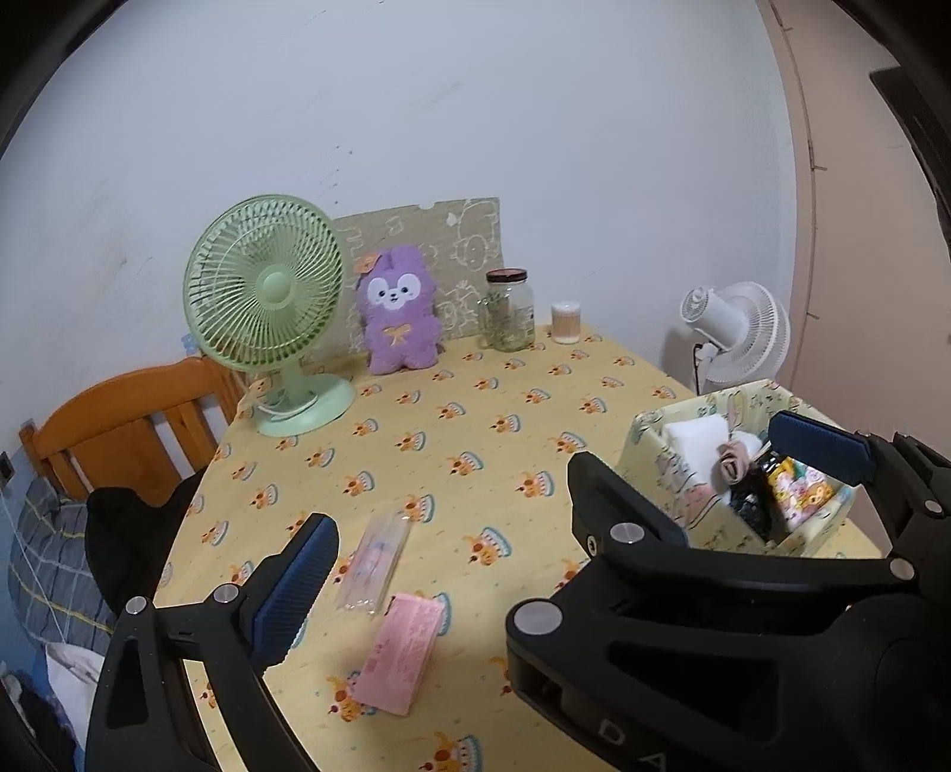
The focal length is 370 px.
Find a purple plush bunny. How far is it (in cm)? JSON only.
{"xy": [397, 290], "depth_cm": 57.2}
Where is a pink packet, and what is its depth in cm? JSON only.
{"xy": [387, 682], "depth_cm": 18.6}
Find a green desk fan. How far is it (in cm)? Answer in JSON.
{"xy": [265, 269], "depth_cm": 33.2}
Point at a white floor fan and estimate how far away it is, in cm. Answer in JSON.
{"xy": [744, 325], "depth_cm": 65.5}
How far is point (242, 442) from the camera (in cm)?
46.3
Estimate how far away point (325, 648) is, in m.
0.212
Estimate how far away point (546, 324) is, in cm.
75.7
